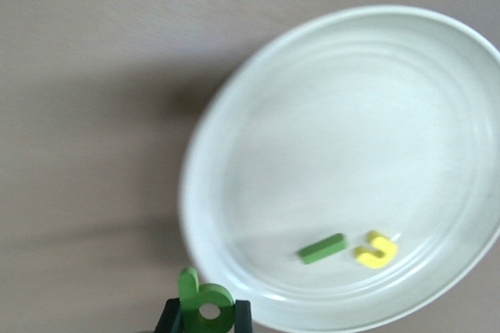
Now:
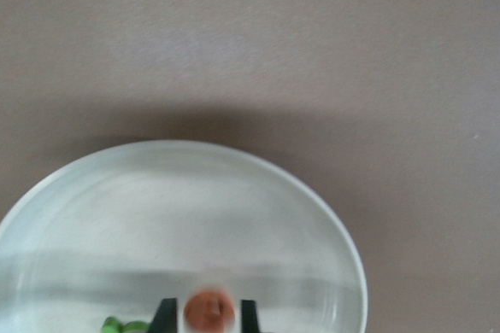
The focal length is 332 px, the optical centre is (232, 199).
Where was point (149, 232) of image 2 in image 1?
[302, 126]
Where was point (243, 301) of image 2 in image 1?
on the gripper
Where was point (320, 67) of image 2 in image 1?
out of view
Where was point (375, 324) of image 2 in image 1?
out of view
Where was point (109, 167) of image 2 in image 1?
[268, 65]
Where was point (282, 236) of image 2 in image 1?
[426, 96]
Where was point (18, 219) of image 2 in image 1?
[200, 136]
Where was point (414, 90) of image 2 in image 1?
out of view
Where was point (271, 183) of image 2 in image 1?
[417, 38]
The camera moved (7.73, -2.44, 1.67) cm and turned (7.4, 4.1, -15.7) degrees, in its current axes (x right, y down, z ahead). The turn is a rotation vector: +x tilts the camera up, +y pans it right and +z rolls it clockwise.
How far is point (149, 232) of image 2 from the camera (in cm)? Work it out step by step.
Same point in image 1: (302, 126)
Lens distortion: small
Corrected for the turn = (302, 126) rotated by (-7.4, -4.1, 15.7) degrees = (288, 188)
Parallax in x = 288 - 149 = 139 px
Pixels from centre = 288 - 232 = 56 px
Depth = (focal length × move right - pixels from centre × move ahead) / parallax = (332 × 7.73 - 56 × 1.67) / 139 = (2566.36 - 93.52) / 139 = 2472.84 / 139 = 17.8 cm
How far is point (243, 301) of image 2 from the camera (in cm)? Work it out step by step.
Same point in image 1: it moves with the camera, so can't triangulate
Estimated depth ≈ 15.4 cm
